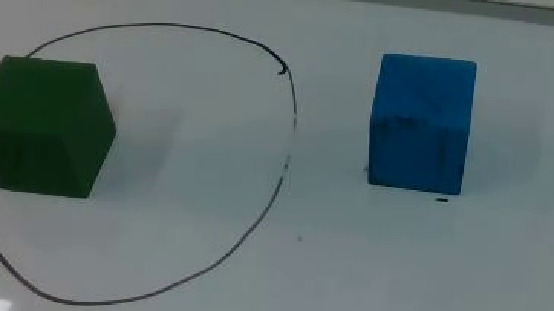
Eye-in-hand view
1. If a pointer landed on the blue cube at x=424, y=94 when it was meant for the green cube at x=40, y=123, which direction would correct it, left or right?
Left.
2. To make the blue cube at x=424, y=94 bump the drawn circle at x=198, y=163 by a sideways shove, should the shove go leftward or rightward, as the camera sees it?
Leftward.
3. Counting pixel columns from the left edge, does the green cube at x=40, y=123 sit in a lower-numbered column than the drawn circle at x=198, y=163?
Yes.
